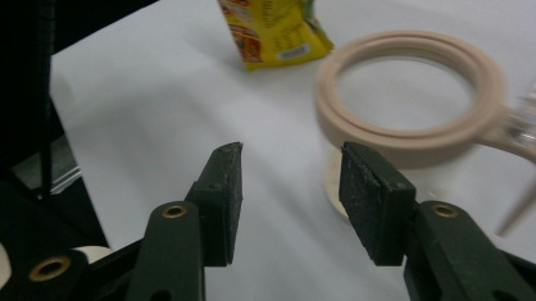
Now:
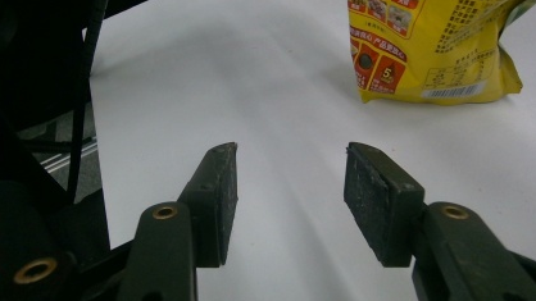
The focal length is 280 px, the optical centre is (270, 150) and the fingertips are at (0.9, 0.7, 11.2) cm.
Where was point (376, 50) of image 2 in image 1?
[243, 35]
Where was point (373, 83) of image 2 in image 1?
[249, 57]
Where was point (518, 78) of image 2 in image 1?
[329, 39]
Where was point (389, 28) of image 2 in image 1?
[243, 20]
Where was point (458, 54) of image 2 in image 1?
[280, 27]
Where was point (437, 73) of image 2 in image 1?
[275, 41]
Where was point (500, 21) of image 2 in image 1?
[298, 7]
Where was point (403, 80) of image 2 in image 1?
[263, 50]
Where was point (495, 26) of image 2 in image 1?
[295, 10]
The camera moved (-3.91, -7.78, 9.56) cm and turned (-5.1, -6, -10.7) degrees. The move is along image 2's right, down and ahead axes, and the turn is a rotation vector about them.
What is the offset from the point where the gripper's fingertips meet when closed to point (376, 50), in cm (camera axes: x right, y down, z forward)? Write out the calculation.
In image 1: (243, 35)
Lens distortion: small
Without the rotation = (243, 35) rotated by (5.1, 6, 10.7) degrees = (297, 4)
Shift in x = 297 − 376 = -79 px
Pixels from centre = 297 − 270 = 27 px
Depth = (focal length × move right − pixels from centre × move ahead) ÷ shift = (280 × (-3.91) − 27 × 9.56) ÷ (-79) = (-1094.8 − 258.12) ÷ (-79) = -1352.92 ÷ (-79) = 17.1 cm
Right of the camera = (x − centre x) × depth ÷ focal length = (376 − 270) × 17.1 ÷ 280 = 6.5 cm
Down from the camera = (y − centre y) × depth ÷ focal length = (50 − 150) × 17.1 ÷ 280 = -6.1 cm
Offset = (right, down, depth) − fingertips = (6.5, -6.1, 17.1) − (0.9, 0.7, 11.2) = (5.6, -6.8, 5.9) cm
Between the fingers? no
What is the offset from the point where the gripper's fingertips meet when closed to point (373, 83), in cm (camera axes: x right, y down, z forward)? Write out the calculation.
In image 1: (249, 57)
Lens distortion: small
Without the rotation = (249, 57) rotated by (5.1, 6, 10.7) degrees = (299, 29)
Shift in x = 299 − 373 = -74 px
Pixels from centre = 299 − 270 = 29 px
Depth = (focal length × move right − pixels from centre × move ahead) ÷ shift = (280 × (-3.91) − 29 × 9.56) ÷ (-74) = (-1094.8 − 277.24) ÷ (-74) = -1372.04 ÷ (-74) = 18.5 cm
Right of the camera = (x − centre x) × depth ÷ focal length = (373 − 270) × 18.5 ÷ 280 = 6.8 cm
Down from the camera = (y − centre y) × depth ÷ focal length = (83 − 150) × 18.5 ÷ 280 = -4.4 cm
Offset = (right, down, depth) − fingertips = (6.8, -4.4, 18.5) − (0.9, 0.7, 11.2) = (5.9, -5.1, 7.3) cm
Between the fingers? no
